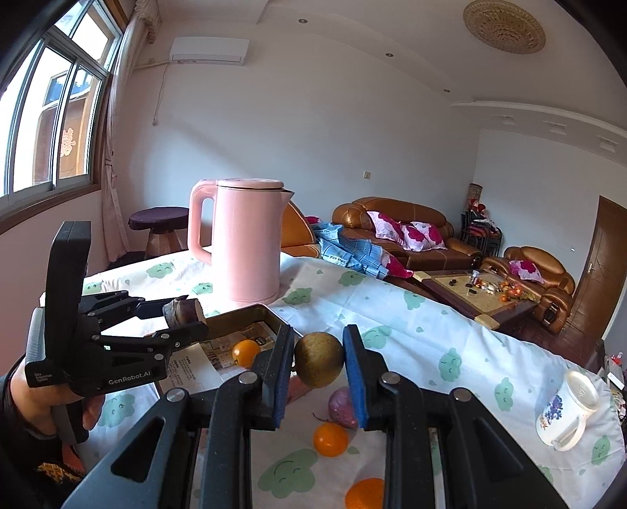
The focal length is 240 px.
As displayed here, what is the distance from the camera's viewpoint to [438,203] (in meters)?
3.473

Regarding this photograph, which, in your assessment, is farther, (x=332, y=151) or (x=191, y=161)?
(x=332, y=151)

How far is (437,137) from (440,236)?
1653mm

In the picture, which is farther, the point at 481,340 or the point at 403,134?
the point at 403,134

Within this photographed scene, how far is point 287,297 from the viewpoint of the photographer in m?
0.488

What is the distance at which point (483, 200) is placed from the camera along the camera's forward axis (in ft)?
11.665

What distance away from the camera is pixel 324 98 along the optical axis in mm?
2230

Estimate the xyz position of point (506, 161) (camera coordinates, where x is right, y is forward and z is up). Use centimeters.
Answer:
(338.3, 295.4, 193.6)

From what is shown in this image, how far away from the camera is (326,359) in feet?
0.346

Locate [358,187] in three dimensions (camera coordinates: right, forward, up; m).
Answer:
(0.519, 2.841, 1.023)

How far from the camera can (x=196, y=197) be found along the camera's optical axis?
39.3cm

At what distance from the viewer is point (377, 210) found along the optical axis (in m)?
2.719

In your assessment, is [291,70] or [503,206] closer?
[291,70]

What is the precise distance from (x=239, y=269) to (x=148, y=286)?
0.710 feet

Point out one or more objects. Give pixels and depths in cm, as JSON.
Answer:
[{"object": "small round brown longan-like fruit", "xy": [319, 359], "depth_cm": 10.5}]

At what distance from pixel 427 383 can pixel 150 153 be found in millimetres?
2648

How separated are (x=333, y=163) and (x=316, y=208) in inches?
22.51

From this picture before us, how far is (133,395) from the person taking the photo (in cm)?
19.7
